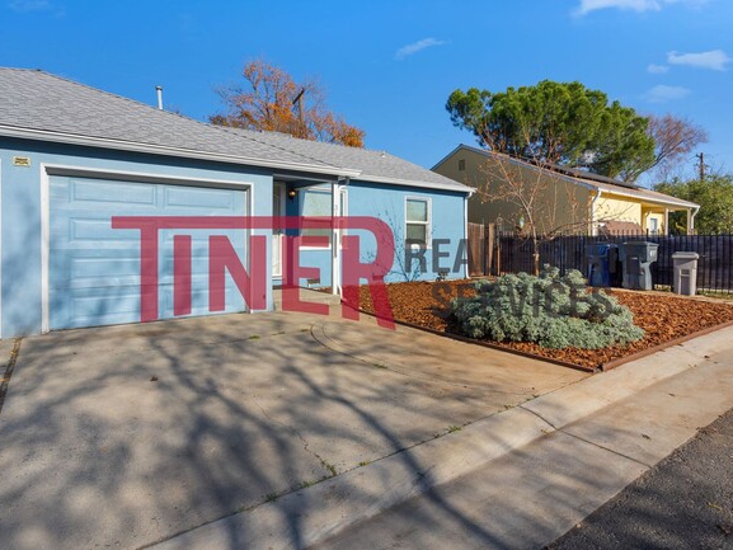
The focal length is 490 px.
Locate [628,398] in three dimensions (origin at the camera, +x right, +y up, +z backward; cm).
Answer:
(257, -121, -472)

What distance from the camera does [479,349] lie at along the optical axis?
246 inches

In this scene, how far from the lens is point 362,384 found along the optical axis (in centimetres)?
478

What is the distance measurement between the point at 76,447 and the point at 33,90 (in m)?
7.30

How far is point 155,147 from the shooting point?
7149 millimetres

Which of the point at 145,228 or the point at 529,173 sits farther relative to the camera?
the point at 529,173

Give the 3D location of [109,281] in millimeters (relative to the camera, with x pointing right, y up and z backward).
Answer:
(-3702, -91, -7138)

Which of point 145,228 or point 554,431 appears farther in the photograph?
point 145,228

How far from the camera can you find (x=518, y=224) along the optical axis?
16283 millimetres

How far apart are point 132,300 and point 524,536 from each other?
6524 millimetres

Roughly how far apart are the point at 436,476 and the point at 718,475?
187 cm

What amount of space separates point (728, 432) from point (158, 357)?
553 centimetres

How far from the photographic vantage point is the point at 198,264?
7918 millimetres

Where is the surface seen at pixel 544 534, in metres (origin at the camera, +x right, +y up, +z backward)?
(0.94, -1.37, -2.55)

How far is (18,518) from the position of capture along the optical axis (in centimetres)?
258

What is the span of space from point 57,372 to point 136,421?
1714 mm

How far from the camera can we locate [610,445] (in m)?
3.63

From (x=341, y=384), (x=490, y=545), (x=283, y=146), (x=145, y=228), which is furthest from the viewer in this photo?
(x=283, y=146)

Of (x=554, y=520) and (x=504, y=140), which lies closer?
(x=554, y=520)

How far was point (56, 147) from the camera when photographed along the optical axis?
21.6 ft

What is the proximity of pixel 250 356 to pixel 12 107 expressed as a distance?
5043 millimetres

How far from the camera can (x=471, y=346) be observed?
645 cm

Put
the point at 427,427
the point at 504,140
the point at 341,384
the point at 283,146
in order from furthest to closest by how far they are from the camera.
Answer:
the point at 504,140 > the point at 283,146 > the point at 341,384 > the point at 427,427
